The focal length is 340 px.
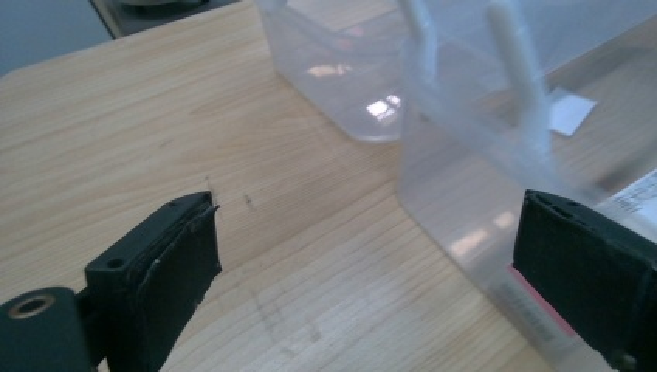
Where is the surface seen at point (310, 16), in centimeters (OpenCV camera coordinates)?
(-2.1, -19.9, 39.2)

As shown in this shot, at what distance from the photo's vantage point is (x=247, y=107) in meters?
0.299

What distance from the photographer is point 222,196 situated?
0.242 metres

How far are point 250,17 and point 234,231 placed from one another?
29.3cm

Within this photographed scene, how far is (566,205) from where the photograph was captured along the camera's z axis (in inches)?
3.28

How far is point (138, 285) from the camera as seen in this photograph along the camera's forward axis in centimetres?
6.2

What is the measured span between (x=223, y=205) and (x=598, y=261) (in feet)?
0.696

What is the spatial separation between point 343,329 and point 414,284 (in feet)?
0.159

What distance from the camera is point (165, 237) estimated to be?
7.1cm

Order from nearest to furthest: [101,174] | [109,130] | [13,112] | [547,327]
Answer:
[547,327]
[101,174]
[109,130]
[13,112]

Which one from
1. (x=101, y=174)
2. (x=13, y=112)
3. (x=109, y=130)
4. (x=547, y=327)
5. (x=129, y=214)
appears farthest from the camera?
(x=13, y=112)

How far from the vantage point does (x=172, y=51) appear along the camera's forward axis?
36.4 centimetres

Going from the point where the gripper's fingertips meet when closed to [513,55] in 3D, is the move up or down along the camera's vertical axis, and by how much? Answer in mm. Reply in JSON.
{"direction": "up", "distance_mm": 53}

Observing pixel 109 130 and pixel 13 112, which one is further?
pixel 13 112

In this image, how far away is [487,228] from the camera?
0.687ft

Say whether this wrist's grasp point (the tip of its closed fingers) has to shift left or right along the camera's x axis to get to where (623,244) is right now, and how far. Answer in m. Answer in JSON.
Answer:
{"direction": "right", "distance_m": 0.050}

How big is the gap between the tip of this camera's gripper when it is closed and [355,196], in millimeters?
123

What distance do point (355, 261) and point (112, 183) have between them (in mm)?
193

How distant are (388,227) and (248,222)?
93 mm

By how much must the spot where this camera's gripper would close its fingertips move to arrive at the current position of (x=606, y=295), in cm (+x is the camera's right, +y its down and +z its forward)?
(4.9, 1.5, -4.4)

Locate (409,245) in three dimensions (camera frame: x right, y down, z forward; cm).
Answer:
(5.1, 3.7, 21.0)

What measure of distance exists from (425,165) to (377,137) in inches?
2.48

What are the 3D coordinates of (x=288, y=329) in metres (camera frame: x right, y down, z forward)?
(-0.022, 0.078, 0.184)

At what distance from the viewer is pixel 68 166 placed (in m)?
0.268

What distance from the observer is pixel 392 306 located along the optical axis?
188mm

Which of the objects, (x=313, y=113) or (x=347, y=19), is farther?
(x=347, y=19)

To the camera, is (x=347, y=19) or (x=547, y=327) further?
(x=347, y=19)
